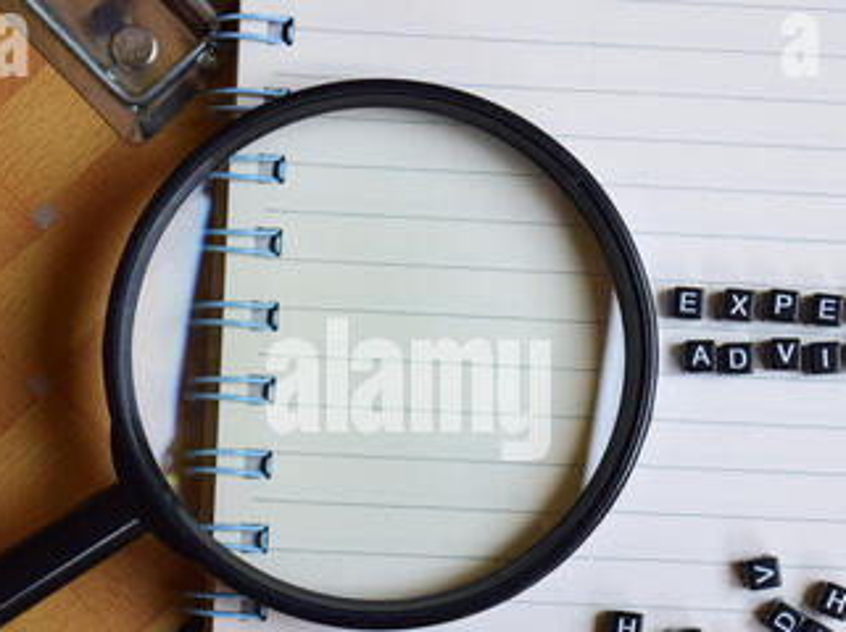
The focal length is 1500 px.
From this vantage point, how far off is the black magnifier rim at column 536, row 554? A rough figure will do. 10 inches
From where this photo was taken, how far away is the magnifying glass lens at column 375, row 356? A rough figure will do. 10 inches
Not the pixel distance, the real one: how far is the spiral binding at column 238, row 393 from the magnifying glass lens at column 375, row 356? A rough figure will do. 1 inch
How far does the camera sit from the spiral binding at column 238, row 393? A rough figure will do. 10 inches
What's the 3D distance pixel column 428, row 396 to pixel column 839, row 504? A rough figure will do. 3 inches
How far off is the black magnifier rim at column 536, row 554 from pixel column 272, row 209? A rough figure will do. 3 inches
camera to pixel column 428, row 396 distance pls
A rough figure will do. 10 inches
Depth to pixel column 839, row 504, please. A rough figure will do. 10 inches
